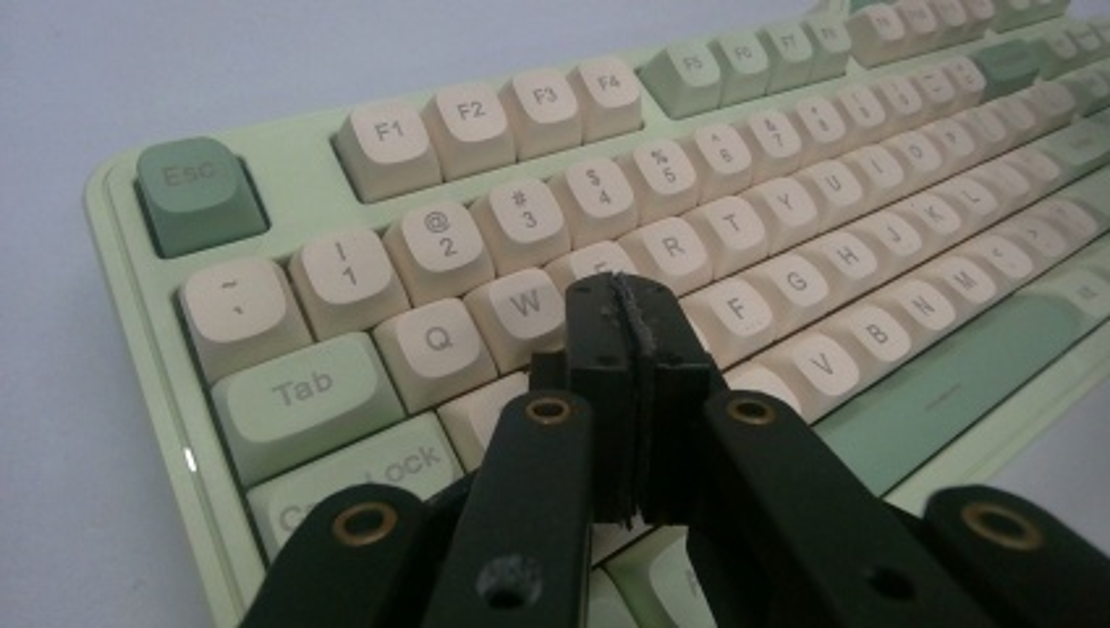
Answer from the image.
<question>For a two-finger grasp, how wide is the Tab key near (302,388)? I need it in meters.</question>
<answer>0.017 m.</answer>
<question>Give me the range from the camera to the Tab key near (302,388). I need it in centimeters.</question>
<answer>9.2 cm.</answer>
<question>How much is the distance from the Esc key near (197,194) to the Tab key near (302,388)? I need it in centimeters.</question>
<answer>4.1 cm.</answer>
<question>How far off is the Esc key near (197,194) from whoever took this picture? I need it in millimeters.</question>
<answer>101 mm.</answer>
